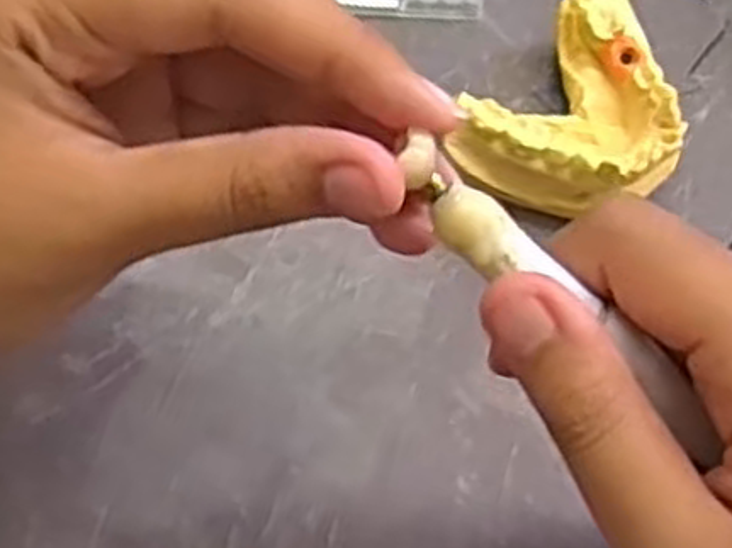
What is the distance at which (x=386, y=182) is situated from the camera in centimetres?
19.3

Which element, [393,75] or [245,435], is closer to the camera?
[393,75]

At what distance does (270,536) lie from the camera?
0.277m

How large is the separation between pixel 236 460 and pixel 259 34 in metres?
0.125

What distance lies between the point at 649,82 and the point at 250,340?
121 millimetres

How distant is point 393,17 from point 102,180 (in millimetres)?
157

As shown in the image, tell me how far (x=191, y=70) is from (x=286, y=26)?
0.145 ft

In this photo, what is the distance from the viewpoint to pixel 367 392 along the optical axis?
29.1cm

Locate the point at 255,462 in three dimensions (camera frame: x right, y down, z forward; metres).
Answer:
(-0.026, 0.045, 0.284)

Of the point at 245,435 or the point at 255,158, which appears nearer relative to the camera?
the point at 255,158

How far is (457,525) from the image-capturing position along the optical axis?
0.280 meters

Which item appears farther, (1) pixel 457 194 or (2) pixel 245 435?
(2) pixel 245 435

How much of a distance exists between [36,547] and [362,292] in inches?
3.84

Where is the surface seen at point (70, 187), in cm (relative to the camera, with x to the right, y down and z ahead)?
(-4.9, -1.4, 20.0)

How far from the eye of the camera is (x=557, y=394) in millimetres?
196

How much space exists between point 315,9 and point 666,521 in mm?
100

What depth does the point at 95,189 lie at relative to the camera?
0.655 ft

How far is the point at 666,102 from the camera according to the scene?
0.297 m

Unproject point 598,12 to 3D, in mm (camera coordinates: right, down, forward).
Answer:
(62, -69, 310)

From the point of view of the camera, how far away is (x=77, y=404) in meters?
0.289

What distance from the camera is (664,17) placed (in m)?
0.337
